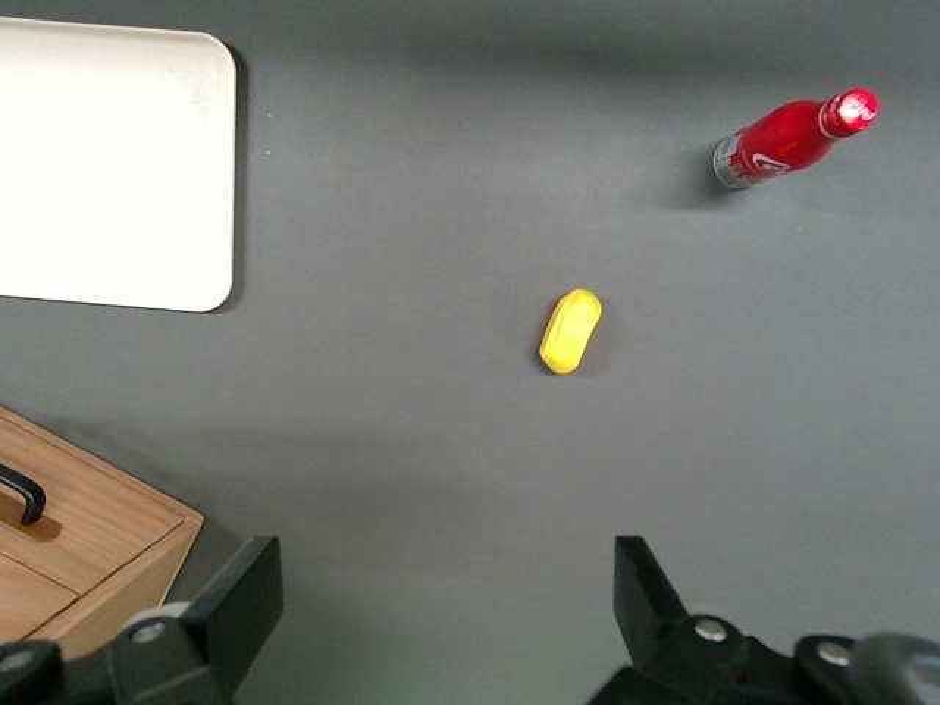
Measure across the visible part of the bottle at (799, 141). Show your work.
Real span ≈ 5.1 cm
Edge pixels: (781, 106), (811, 165)
Span in the image = sqrt((811 - 781)^2 + (165 - 106)^2) = 66 px
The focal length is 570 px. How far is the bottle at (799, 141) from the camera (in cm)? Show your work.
Distance from the camera = focal length * real span / span in the image = 570 * 5.1 / 66 = 44.0 cm
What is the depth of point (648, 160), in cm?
54.0
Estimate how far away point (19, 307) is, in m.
0.57
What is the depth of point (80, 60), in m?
0.54
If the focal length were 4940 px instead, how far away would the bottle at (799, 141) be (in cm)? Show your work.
Distance from the camera = focal length * real span / span in the image = 4940 * 5.1 / 66 = 381.7 cm
